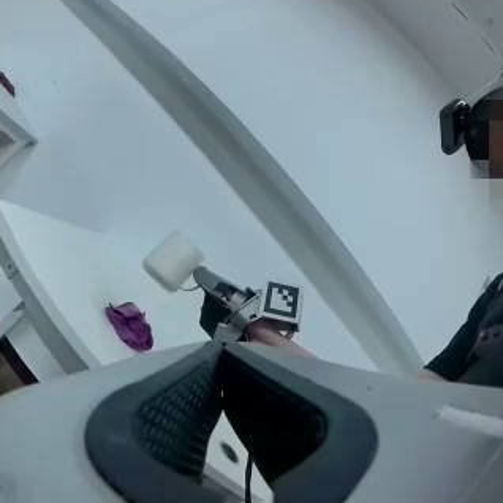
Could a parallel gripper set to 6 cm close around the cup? No.
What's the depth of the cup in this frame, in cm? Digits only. 41.7
